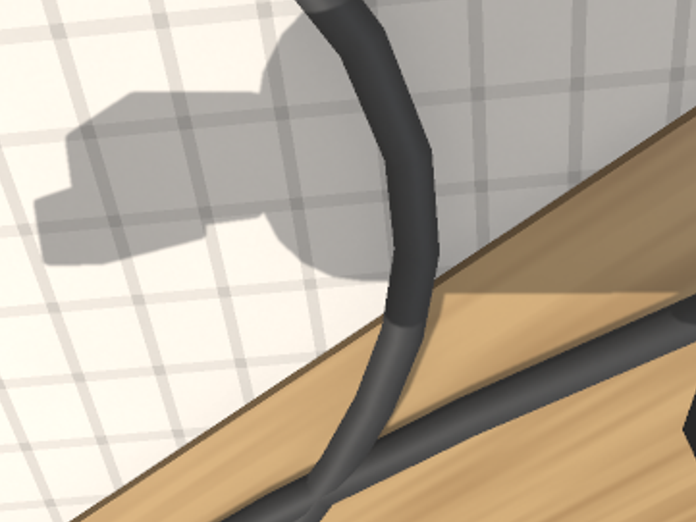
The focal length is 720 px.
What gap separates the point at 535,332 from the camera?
112 millimetres

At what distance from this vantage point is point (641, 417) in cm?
11.9

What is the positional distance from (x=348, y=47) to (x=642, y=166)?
4.4 cm

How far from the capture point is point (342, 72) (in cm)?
9.7

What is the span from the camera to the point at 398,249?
0.100 metres

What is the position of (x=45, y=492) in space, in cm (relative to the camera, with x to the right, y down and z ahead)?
(-5.5, 4.2, 13.3)

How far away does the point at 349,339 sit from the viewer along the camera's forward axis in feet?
0.377

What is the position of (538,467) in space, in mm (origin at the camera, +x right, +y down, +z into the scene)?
(33, 36, 124)

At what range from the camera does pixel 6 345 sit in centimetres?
11.9

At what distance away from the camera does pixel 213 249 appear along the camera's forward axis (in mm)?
110

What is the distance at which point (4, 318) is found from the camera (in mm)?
117

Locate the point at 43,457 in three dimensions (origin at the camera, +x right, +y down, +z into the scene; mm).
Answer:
(-53, 35, 130)

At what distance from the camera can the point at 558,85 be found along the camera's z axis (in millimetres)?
97
